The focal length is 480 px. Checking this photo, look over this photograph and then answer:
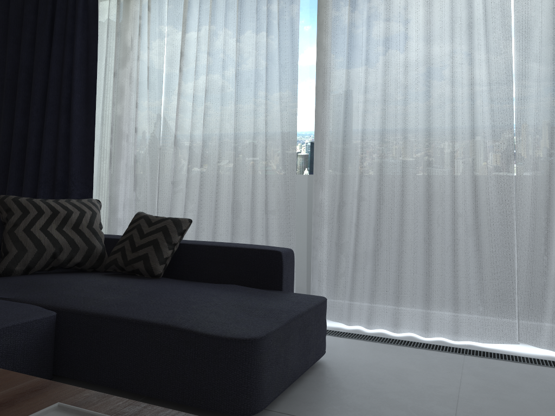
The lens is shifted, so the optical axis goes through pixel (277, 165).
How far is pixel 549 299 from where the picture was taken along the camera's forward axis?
8.16ft

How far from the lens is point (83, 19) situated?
13.0 feet

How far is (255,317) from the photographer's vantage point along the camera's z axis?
187 centimetres

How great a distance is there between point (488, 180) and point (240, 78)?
5.68 feet

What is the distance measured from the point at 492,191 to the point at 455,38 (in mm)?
903

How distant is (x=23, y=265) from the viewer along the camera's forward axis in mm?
2534

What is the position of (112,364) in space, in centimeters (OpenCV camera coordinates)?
(-62, 75, 179)

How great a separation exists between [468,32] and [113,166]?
269 cm

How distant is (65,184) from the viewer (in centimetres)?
393

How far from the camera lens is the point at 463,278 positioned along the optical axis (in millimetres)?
2675

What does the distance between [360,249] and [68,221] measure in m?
1.72

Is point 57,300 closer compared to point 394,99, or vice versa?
point 57,300

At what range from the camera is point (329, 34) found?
310cm

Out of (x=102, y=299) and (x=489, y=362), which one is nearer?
(x=102, y=299)

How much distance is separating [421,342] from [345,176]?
102 centimetres

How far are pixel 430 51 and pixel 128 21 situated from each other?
95.3 inches

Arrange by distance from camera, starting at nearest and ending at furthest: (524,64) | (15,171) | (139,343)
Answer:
(139,343)
(524,64)
(15,171)

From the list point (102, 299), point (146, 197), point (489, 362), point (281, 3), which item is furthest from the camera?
point (146, 197)

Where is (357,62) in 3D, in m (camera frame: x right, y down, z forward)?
(0.51, -0.65, 3.02)

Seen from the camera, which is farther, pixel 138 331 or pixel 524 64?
pixel 524 64

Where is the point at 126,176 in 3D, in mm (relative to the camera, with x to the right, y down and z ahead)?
(-1170, 85, 3712)

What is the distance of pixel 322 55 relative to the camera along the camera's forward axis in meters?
3.24

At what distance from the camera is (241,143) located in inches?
131
